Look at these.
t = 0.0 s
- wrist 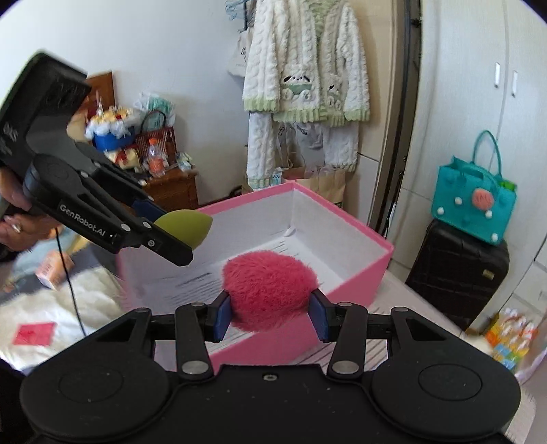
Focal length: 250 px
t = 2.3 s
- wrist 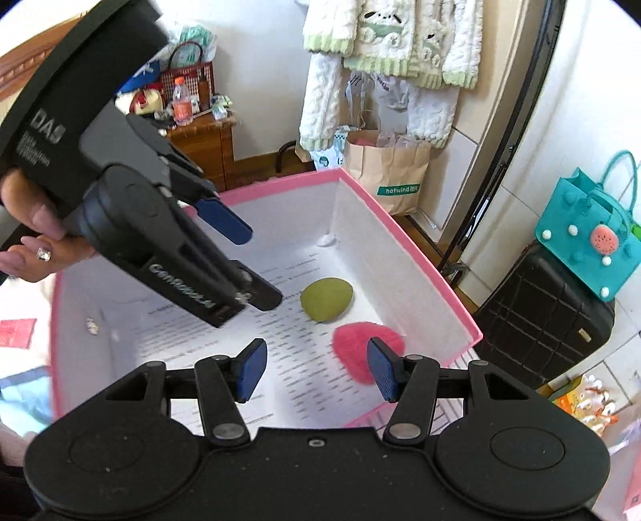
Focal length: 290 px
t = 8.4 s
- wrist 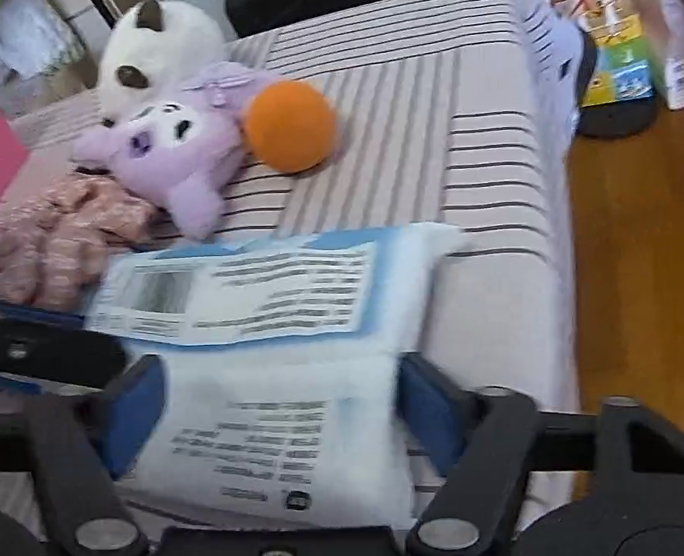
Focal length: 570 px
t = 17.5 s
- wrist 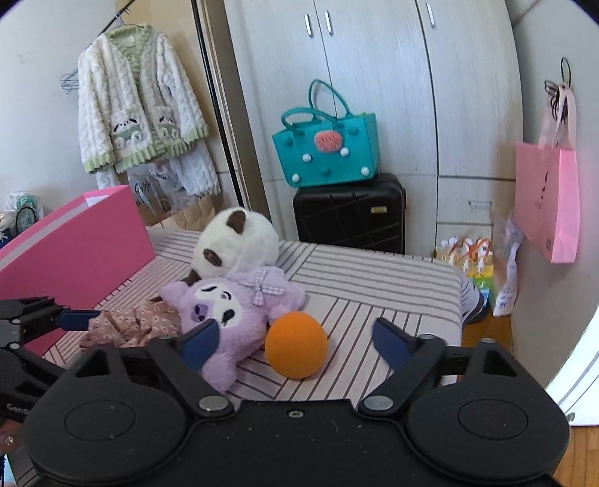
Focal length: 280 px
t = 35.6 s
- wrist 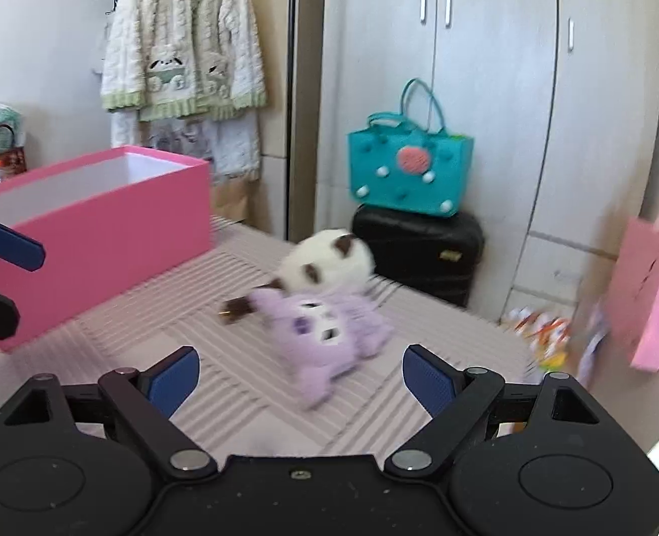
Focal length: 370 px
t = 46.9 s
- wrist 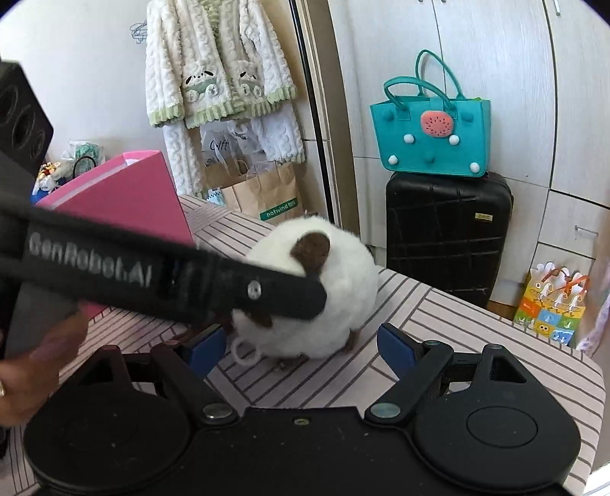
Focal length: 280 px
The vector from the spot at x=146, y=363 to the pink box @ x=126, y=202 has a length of 19 cm.
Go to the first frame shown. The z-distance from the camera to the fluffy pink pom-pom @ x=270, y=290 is 13 cm.
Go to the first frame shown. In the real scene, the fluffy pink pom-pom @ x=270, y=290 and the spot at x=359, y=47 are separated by 114 cm, point to point.
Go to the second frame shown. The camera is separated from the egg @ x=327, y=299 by 28 cm.
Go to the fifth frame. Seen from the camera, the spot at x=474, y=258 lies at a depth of 90 cm.
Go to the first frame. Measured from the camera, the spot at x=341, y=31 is 77 cm away.
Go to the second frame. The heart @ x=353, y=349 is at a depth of 26 cm.
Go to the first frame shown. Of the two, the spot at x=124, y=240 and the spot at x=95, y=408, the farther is the spot at x=124, y=240.
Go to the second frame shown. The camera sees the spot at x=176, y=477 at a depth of 4 cm.
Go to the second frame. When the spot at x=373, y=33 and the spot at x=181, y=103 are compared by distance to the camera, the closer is the spot at x=373, y=33.
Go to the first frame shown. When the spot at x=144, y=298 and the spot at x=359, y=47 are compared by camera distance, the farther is the spot at x=359, y=47.
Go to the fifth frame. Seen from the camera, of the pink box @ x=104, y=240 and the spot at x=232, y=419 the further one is the pink box @ x=104, y=240.
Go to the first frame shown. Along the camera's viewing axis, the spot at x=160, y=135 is 114 cm out.
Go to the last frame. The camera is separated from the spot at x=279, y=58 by 88 cm.
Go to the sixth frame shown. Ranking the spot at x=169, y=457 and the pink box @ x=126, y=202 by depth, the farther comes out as the pink box @ x=126, y=202.
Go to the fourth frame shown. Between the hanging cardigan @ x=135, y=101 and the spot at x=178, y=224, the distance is 58 cm.
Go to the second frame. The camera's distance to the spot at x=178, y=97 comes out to 79 cm.
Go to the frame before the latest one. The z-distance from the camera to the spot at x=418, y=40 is 91 cm.
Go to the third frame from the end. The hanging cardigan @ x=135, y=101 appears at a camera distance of 84 cm.
